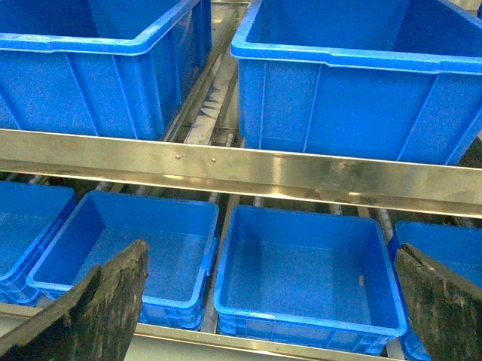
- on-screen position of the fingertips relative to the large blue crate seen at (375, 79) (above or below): below
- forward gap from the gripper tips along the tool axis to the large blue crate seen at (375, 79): 30cm
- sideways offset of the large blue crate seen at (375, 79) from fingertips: right 16cm
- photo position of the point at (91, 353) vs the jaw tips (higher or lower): lower
